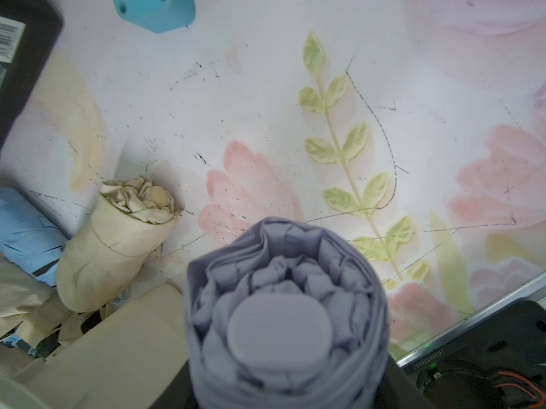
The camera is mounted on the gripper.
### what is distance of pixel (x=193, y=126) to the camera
Maybe 22.2 centimetres.

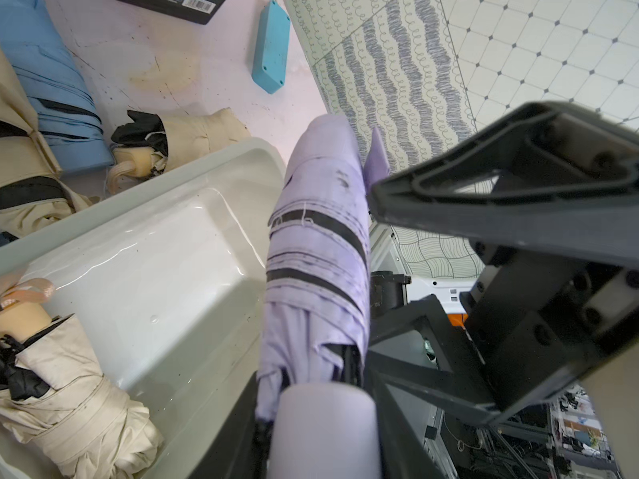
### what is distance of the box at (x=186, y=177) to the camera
Maybe 20.2 centimetres.

